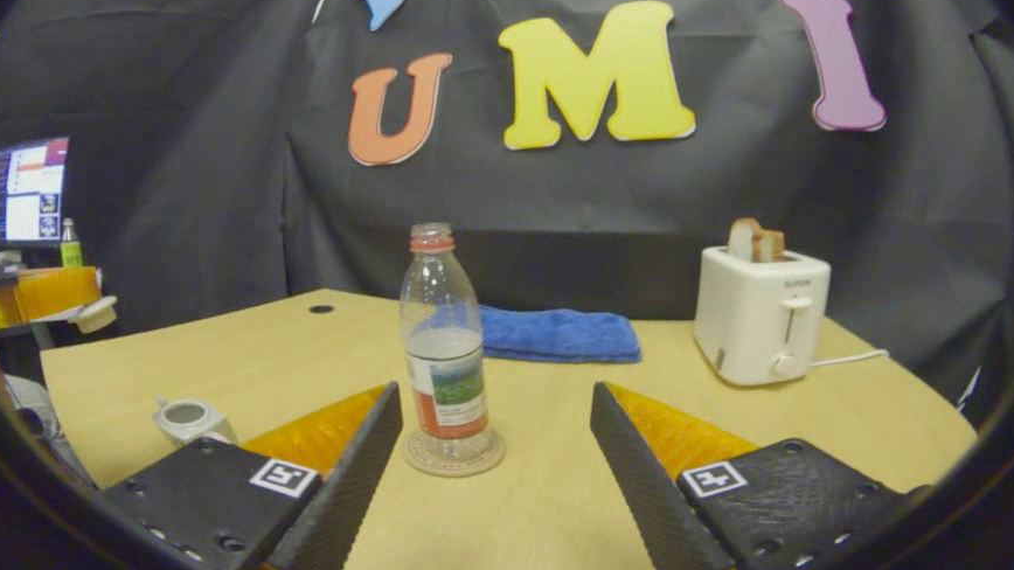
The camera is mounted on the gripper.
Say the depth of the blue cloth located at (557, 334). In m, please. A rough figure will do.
0.54 meters.
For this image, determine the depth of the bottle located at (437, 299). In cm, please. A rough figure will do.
25 centimeters.
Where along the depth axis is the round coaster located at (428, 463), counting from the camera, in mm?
263 millimeters.
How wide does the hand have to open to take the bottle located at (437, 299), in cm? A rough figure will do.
5 centimeters.
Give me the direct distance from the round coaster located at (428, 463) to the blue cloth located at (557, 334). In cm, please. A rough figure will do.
32 centimeters.
